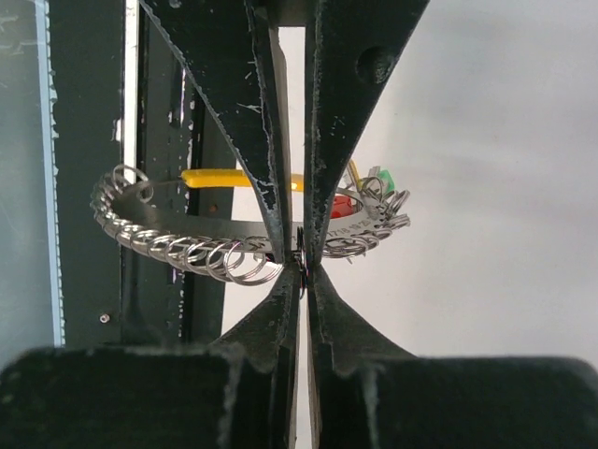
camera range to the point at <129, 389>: 0.032 m
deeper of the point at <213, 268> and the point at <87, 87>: The point at <87, 87>
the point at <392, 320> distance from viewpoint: 0.421 m
